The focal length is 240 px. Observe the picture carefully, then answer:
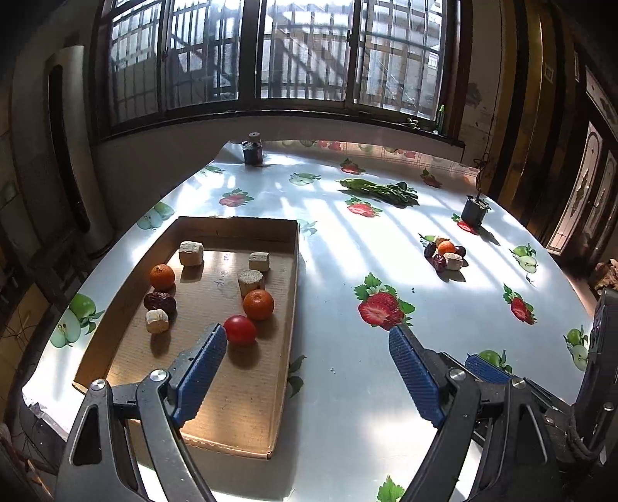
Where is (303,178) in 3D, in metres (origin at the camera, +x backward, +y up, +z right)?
(-0.588, 0.210, -0.013)

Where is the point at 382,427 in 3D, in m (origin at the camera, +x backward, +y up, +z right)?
(-0.166, -0.150, 0.067)

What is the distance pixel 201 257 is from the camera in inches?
12.02

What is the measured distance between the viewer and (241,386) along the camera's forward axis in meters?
0.190

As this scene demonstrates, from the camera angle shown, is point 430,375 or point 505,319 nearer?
point 430,375

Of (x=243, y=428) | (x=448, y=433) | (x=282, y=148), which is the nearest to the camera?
(x=448, y=433)

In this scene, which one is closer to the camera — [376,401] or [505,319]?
[376,401]

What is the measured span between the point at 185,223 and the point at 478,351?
46.2cm

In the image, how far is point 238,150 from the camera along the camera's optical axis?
691 millimetres

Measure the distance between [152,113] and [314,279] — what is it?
5.914 feet

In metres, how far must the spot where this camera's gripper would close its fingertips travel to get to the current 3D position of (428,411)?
0.081

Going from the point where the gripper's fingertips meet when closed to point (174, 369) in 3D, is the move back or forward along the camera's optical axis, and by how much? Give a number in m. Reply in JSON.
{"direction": "back", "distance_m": 0.056}

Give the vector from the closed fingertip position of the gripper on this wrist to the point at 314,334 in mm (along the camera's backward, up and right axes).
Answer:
(-114, -44, 7)

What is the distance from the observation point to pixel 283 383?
0.549ft

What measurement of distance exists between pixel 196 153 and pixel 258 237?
127.6cm

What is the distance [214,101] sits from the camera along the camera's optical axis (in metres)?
1.213

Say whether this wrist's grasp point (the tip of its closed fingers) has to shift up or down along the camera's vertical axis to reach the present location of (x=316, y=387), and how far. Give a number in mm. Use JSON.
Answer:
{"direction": "down", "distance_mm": 83}

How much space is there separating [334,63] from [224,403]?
1.580 metres

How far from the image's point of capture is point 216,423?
6.22 inches

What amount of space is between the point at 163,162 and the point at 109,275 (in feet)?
4.621

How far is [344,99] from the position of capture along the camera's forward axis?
1.181 m

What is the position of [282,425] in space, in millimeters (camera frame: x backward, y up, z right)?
(-167, -142, -22)

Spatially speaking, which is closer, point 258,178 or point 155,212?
point 155,212

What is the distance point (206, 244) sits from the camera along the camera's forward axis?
34.5cm

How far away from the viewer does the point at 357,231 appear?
15.82 inches

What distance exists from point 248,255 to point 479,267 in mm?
398

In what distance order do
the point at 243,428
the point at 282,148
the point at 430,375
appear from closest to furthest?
the point at 430,375, the point at 243,428, the point at 282,148
